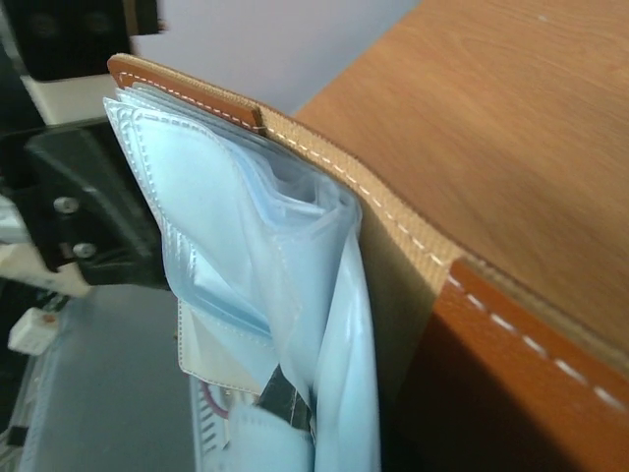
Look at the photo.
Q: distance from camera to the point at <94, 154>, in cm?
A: 13.9
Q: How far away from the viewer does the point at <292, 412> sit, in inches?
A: 2.7
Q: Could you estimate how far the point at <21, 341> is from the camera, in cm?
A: 69.5
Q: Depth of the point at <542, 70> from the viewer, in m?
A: 0.356
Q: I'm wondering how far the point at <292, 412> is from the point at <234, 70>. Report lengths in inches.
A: 24.7
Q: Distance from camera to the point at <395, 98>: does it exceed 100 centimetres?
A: Nope.
